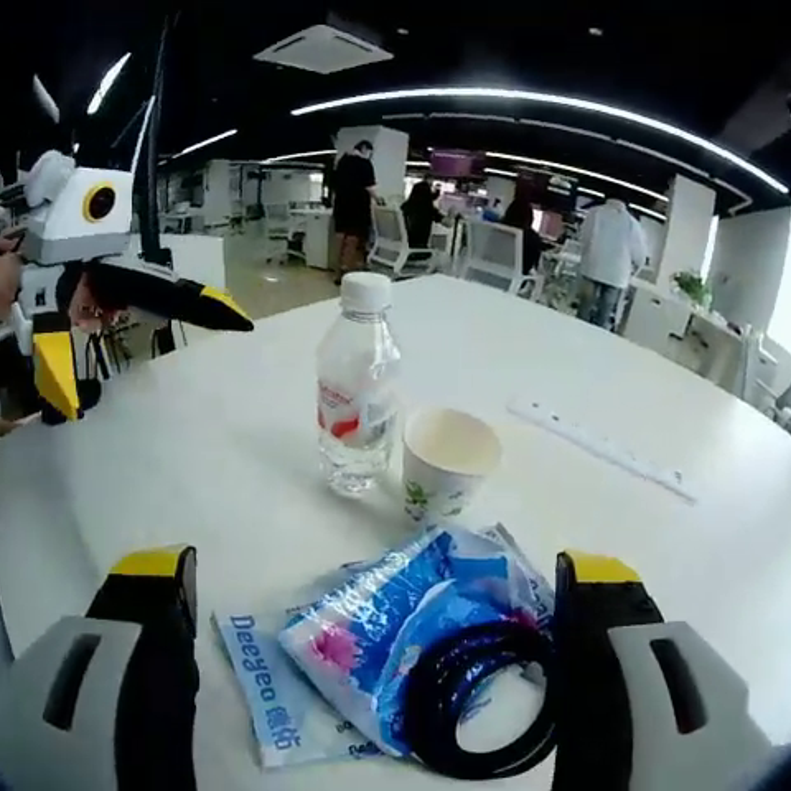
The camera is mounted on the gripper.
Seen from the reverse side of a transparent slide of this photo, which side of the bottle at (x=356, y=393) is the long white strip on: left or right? left
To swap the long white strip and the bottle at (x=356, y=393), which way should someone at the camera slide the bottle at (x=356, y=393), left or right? right
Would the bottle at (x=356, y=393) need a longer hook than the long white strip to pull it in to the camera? no
